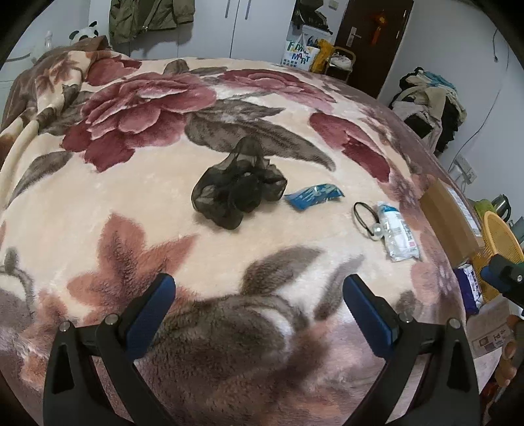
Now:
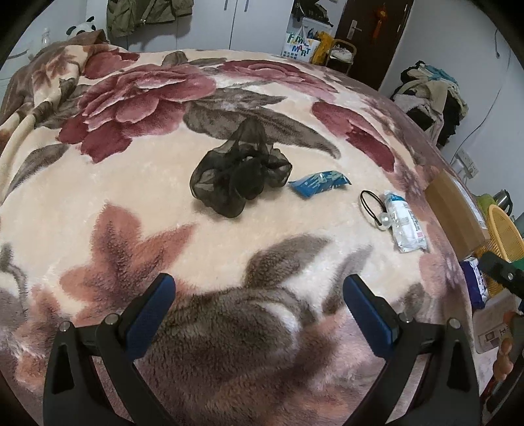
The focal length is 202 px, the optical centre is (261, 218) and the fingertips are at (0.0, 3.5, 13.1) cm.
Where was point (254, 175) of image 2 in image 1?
[251, 191]
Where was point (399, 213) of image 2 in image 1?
[392, 224]
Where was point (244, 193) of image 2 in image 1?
[242, 206]
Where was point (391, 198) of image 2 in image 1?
[383, 209]
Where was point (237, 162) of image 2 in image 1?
[236, 178]
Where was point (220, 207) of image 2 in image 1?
[220, 219]
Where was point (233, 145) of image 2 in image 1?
[231, 161]
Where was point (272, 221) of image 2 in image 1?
[268, 232]
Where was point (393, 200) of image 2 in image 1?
[386, 211]
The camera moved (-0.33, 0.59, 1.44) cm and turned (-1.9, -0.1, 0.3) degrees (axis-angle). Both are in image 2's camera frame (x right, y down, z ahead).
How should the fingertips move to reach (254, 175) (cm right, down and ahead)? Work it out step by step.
Same point in image 1: (251, 191)
Lens distortion: small
Without the rotation = (251, 191) rotated by (1.9, 0.1, -0.3) degrees = (251, 184)
Disparity in y = 184 - 175 = 9 px, too small to triangulate
Depth ≈ 19.8 cm
Right of the camera = (x - centre x) × depth / focal length = (254 - 261) × 19.8 / 202 = -0.7 cm
Down from the camera = (y - centre y) × depth / focal length = (175 - 218) × 19.8 / 202 = -4.2 cm
From the fingertips = (right, down, depth) - fingertips = (-0.7, -4.2, 19.8) - (0.0, 3.5, 13.1) = (-0.7, -7.7, 6.7) cm
Is that point where the fingertips would close? no
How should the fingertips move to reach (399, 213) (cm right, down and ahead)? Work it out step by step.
Same point in image 1: (392, 224)
Lens distortion: too large to triangulate
Depth ≈ 23.0 cm
Right of the camera ≈ 19.0 cm
Down from the camera ≈ -0.7 cm
From the fingertips = (right, down, depth) - fingertips = (19.0, -0.7, 23.0) - (0.0, 3.5, 13.1) = (19.0, -4.2, 9.9) cm
Is that point where the fingertips would close? no
